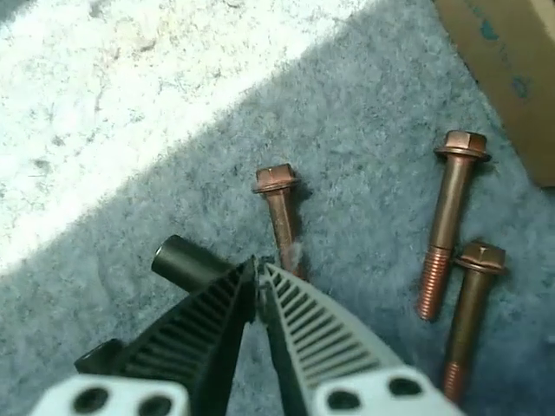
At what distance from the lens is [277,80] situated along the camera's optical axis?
16.8cm

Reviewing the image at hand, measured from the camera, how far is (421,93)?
0.529 ft

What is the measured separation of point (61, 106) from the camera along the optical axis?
0.181 m

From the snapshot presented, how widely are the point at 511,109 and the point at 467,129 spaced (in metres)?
0.017

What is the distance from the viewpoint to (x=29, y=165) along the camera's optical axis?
0.182m

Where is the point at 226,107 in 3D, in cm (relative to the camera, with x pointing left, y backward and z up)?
(2.2, -17.1, 4.4)

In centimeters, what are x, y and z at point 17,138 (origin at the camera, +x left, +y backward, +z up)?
(12.1, -18.3, 3.3)

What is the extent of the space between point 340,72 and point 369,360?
0.400 ft

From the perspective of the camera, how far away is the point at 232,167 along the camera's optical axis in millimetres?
171

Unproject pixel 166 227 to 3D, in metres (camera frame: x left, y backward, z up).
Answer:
(0.049, -0.174, -0.008)

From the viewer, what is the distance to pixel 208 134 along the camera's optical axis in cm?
17.2

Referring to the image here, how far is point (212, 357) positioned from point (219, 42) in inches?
5.35

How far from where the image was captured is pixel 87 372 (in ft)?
0.518

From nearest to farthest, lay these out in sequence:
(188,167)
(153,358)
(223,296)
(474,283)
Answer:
(153,358)
(223,296)
(474,283)
(188,167)

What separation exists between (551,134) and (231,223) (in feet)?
0.401

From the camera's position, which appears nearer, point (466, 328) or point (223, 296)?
point (223, 296)

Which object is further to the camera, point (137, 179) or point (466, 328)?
point (137, 179)

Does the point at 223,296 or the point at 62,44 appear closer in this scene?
the point at 223,296

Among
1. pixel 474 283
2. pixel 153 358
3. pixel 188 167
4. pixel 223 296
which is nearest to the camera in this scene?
pixel 153 358

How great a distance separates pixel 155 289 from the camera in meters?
0.174

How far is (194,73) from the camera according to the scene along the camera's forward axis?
17.3cm

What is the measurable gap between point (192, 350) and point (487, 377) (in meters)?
0.130

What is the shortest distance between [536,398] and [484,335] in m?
0.032
